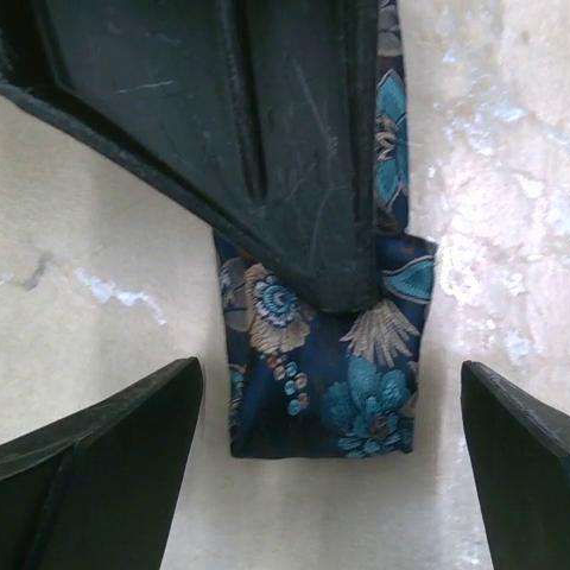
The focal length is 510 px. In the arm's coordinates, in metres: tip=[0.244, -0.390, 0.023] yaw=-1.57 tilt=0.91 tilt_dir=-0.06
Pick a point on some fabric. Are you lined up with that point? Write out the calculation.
Fabric: pixel (321, 367)
Going straight down, the gripper lands at: (329, 371)
Error right in the image: about -0.003 m
Error up in the image: about 0.002 m
Image right, in the arm's axes = (cos(yaw), sin(yaw)) = (cos(-1.57), sin(-1.57)) = (0.001, -1.000)
Image up, in the arm's axes = (-sin(yaw), cos(yaw)) = (1.000, 0.001)
Move = error right * image right + error up * image up = -0.003 * (0.001, -1.000) + 0.002 * (1.000, 0.001) = (0.002, 0.003) m
Target = tip + move = (0.244, -0.390) + (0.002, 0.003) = (0.246, -0.387) m
Distance to move = sqrt(0.002^2 + 0.003^2) = 0.004 m
Lined up (within 0.02 m)? 0.004 < 0.02, so yes
